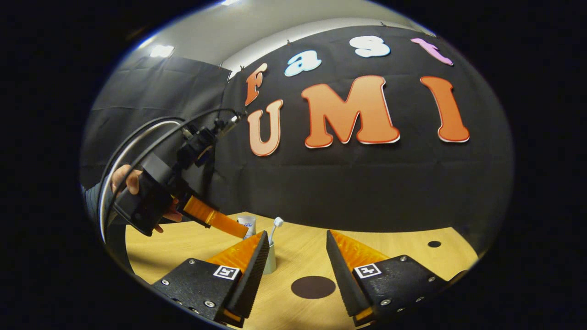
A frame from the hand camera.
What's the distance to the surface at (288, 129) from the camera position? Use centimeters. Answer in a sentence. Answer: The surface at (288, 129) lies at roughly 65.5 cm from the camera.
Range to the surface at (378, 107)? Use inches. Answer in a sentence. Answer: The camera sees the surface at (378, 107) at a depth of 16.4 in.
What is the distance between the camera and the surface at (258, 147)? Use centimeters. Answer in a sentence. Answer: The distance from the camera to the surface at (258, 147) is 78.6 cm.
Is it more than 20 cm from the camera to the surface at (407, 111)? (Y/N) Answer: Y
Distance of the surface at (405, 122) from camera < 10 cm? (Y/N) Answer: N
